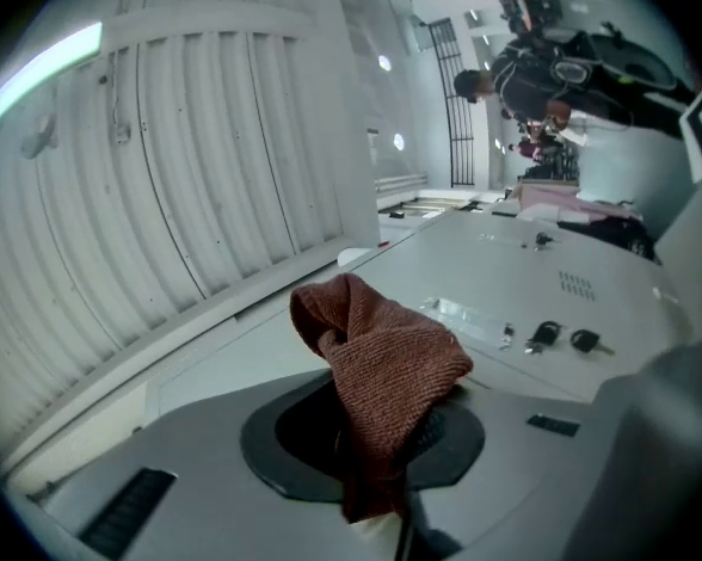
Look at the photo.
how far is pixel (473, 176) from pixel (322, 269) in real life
Roughly 20.8 feet
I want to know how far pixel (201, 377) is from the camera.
Roughly 0.5 feet
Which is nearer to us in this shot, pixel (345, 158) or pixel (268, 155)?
Pixel (268, 155)
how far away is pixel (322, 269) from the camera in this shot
Roughly 4.6 feet
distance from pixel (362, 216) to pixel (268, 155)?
Roughly 2.7 feet
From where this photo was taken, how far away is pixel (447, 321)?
Roughly 0.6 feet
